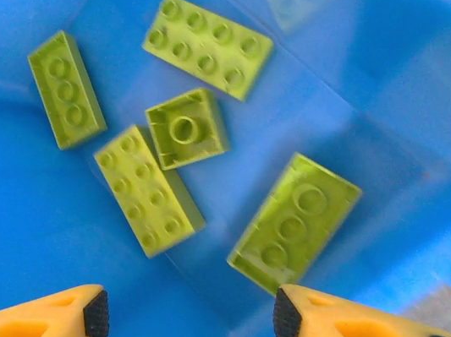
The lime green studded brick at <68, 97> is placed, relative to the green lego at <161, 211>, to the left in this shot.
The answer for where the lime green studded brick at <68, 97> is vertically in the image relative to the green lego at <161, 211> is up.
